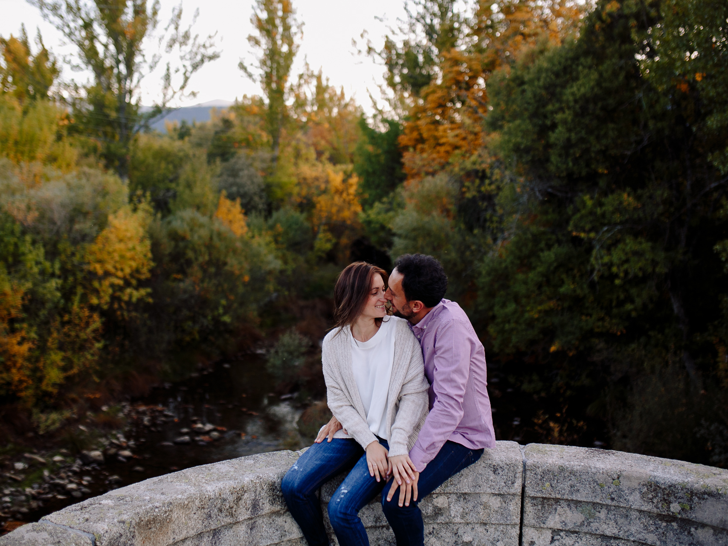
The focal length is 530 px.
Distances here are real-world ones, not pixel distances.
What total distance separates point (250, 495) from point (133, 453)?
24.9 feet

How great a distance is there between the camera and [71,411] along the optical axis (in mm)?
9523

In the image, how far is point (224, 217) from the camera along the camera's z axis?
19343 millimetres

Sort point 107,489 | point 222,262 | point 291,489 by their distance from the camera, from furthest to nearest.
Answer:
point 222,262 > point 107,489 > point 291,489

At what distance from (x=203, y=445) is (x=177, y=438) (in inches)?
22.6

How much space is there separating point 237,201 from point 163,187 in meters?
3.43

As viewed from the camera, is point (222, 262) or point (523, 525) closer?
point (523, 525)

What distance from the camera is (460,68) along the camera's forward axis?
16194 mm

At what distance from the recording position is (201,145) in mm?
29940

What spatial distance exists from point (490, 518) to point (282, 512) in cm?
96

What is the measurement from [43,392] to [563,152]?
10.1 m

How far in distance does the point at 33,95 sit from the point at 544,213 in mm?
18617

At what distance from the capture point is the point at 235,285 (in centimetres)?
1559

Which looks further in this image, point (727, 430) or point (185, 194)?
point (185, 194)

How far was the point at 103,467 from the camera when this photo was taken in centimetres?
832

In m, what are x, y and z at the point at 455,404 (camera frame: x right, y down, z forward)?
(0.41, 0.58, 2.36)

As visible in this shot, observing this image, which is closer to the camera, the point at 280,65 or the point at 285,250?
the point at 285,250

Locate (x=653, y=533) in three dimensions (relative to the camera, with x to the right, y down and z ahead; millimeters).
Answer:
(1257, 1133, 2324)

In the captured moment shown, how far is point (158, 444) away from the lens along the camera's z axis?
9.16 meters

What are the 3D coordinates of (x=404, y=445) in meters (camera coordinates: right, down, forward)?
(0.18, 0.76, 2.32)

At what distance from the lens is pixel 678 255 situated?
8.13 meters

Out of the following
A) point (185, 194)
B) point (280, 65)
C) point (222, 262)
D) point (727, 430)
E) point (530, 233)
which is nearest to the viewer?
point (727, 430)

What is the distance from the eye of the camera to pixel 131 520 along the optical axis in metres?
2.02
